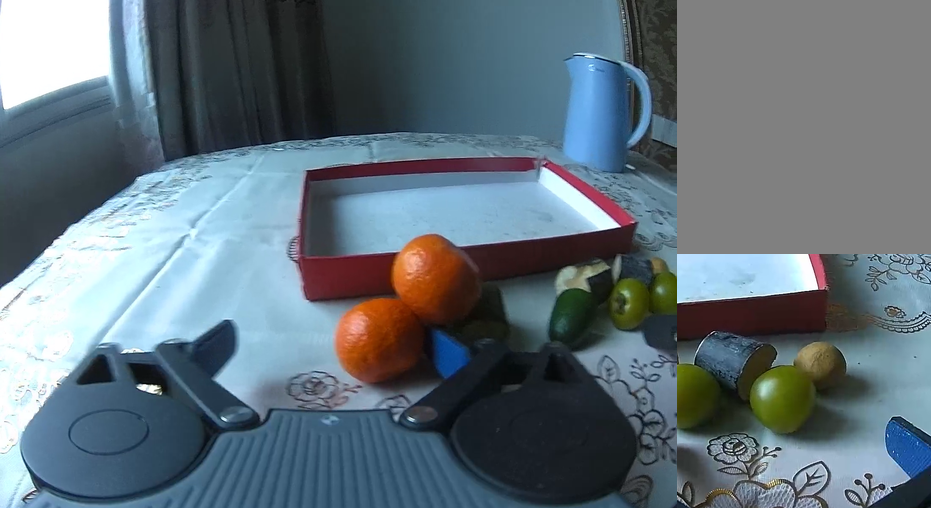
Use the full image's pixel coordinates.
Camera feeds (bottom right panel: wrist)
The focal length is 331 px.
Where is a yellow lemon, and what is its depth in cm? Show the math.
Location: (821, 366)
Opposite edges: (805, 346), (839, 380)
Apparent span = sqrt((839 - 805)^2 + (380 - 346)^2) = 48 px
Physical span ≈ 2.8 cm
Distance from the camera = focal length * physical span / apparent span = 331 * 2.8 / 48 = 19.3 cm
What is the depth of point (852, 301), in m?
0.281
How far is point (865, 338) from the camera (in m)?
0.240
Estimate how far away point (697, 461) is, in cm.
14.8
